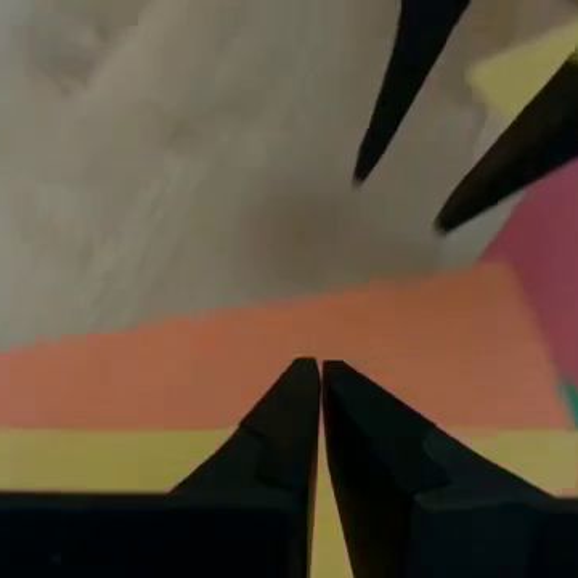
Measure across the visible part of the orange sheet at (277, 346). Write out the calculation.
Real span ~ 20.9 cm
Opposite edges: (32, 346), (543, 346)
Span in the image = 543 - 32 = 511 px
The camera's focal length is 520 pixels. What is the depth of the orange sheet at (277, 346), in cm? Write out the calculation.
Depth = focal length * real span / span in the image = 520 * 20.9 / 511 = 21.3 cm
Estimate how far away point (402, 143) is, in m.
0.25
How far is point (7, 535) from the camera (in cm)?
3.4
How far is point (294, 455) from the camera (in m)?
0.07
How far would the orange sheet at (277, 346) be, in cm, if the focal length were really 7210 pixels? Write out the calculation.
Depth = focal length * real span / span in the image = 7210 * 20.9 / 511 = 294.9 cm
